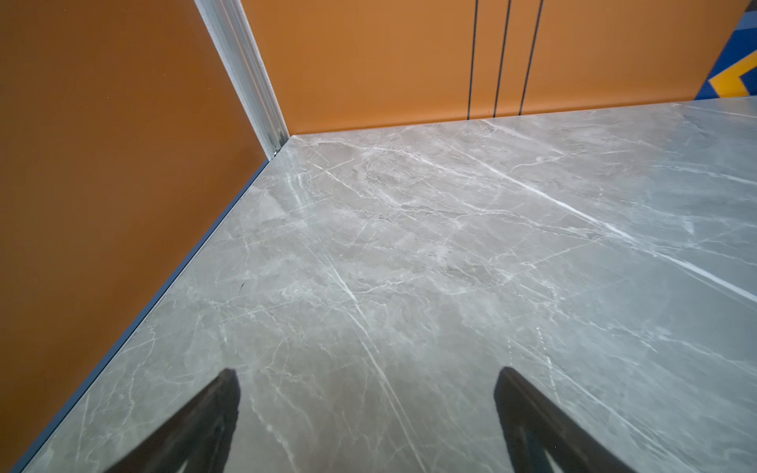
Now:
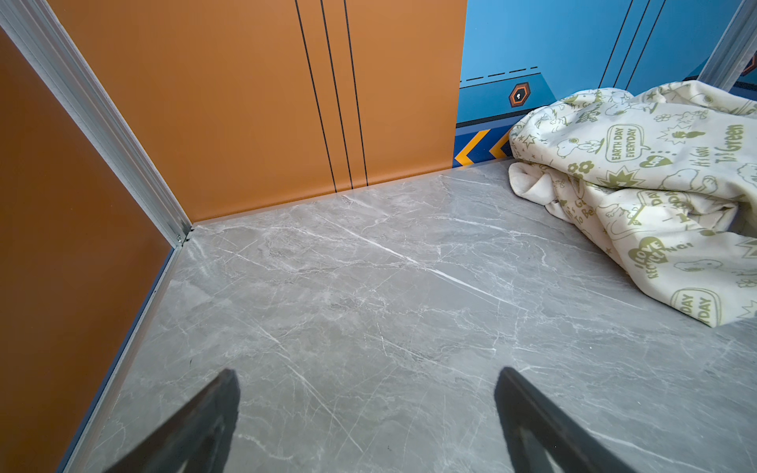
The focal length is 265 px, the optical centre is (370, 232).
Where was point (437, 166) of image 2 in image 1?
[661, 95]
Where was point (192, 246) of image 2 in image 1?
[282, 155]
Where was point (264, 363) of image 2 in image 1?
[329, 324]
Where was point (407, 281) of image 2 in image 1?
[607, 266]
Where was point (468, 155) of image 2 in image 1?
[744, 77]
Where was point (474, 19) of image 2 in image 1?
out of view
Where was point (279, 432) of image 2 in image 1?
[326, 459]
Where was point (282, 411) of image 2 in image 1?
[339, 421]
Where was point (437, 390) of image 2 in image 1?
out of view
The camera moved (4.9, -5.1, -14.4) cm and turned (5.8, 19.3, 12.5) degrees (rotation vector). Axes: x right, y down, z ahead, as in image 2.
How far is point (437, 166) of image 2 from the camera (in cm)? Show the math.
In image 1: (661, 95)
Lens distortion: small, but non-square pixels can throw off triangulation
Depth: about 61.2 cm
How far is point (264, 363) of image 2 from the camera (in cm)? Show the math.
In image 1: (329, 324)
Lens distortion: small, but non-square pixels can throw off triangulation
Depth: about 31.5 cm
